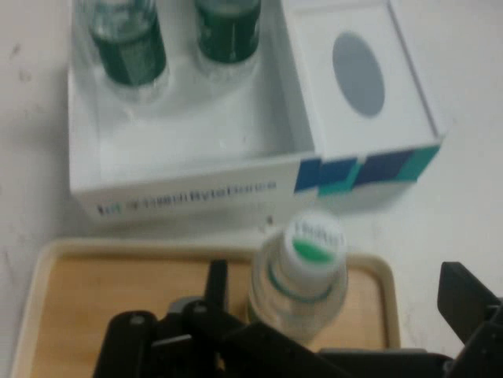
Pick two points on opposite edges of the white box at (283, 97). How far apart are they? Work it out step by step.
Physical size ≈ 29.4 cm
Edges: (69, 117), (423, 85)
Size in pixels = √((423 − 69)² + (117 − 85)²) = 355 px
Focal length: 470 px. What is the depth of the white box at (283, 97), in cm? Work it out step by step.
Distance from the camera = focal length × physical size / size in pixels = 470 × 29.4 / 355 = 38.9 cm
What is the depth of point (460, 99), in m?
0.489
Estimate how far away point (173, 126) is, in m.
0.472
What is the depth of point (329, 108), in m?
0.400
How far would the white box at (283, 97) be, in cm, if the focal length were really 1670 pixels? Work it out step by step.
Distance from the camera = focal length × physical size / size in pixels = 1670 × 29.4 / 355 = 138.3 cm
